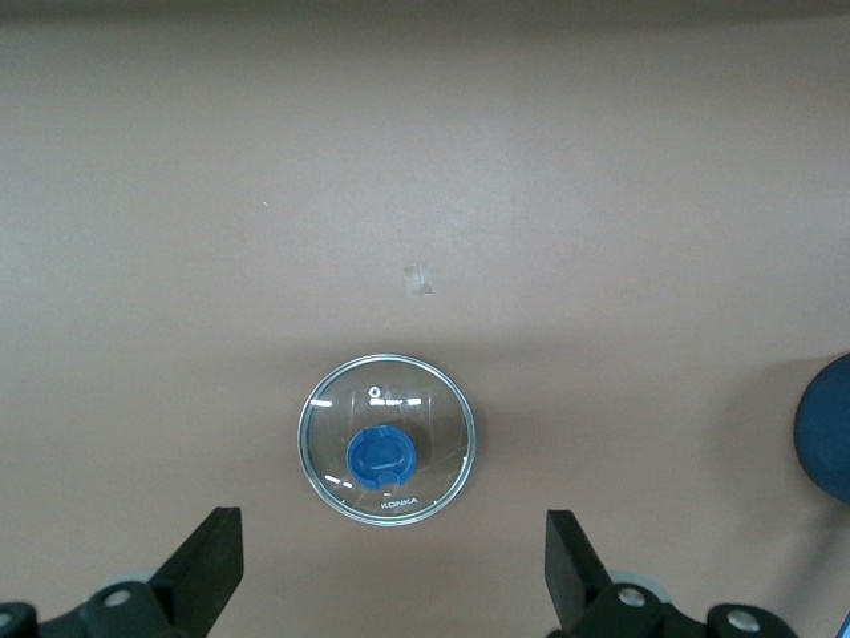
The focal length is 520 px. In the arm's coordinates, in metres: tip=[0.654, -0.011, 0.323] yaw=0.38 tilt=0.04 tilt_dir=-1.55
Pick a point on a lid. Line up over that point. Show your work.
Lid: at (388, 425)
Spot straight below the gripper: (423, 346)
Error right in the image ≈ -0.031 m
Error up in the image ≈ -0.062 m
Image right, in the arm's axes = (cos(yaw), sin(yaw)) = (cos(0.38), sin(0.38)) = (0.929, 0.371)
Image up, in the arm's axes = (-sin(yaw), cos(yaw)) = (-0.371, 0.929)
Move = error right × image right + error up × image up = -0.031 × (0.929, 0.371) + (-0.062) × (-0.371, 0.929) = (-0.006, -0.069) m
New position = tip + move = (0.654, -0.011) + (-0.006, -0.069) = (0.648, -0.080) m
Length of the move = √((-0.006)² + (-0.069)²) = 0.069 m
Lined up already (within 0.02 m)? 0.069 ≥ 0.02, so no
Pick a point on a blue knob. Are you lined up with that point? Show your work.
Blue knob: at (381, 452)
Spot straight below the gripper: (423, 346)
Error right in the image ≈ -0.037 m
Error up in the image ≈ -0.085 m
Image right, in the arm's axes = (cos(yaw), sin(yaw)) = (cos(0.38), sin(0.38)) = (0.929, 0.371)
Image up, in the arm's axes = (-sin(yaw), cos(yaw)) = (-0.371, 0.929)
Move = error right × image right + error up × image up = -0.037 × (0.929, 0.371) + (-0.085) × (-0.371, 0.929) = (-0.003, -0.093) m
New position = tip + move = (0.654, -0.011) + (-0.003, -0.093) = (0.651, -0.104) m
Length of the move = √((-0.003)² + (-0.093)²) = 0.093 m
Lined up (within 0.02 m)? 0.093 ≥ 0.02, so no
